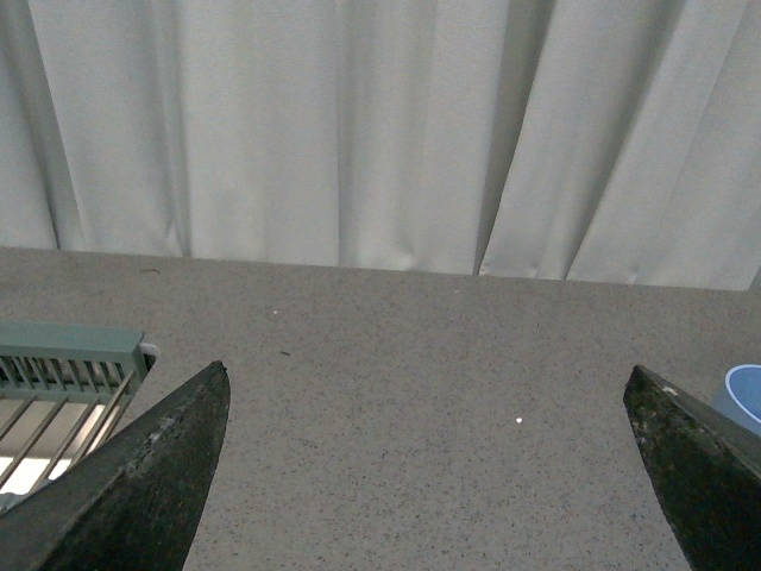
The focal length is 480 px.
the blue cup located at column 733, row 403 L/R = right
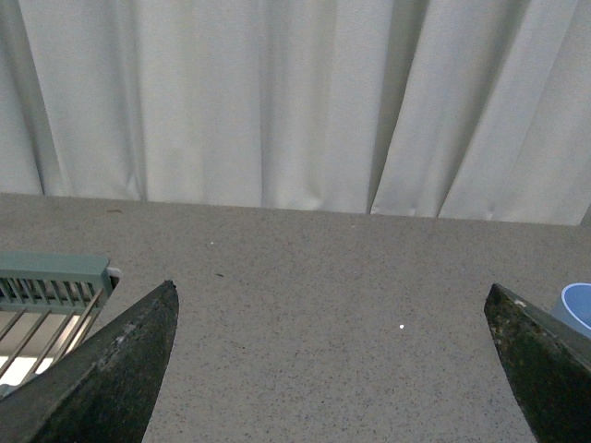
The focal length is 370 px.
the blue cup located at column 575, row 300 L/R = right
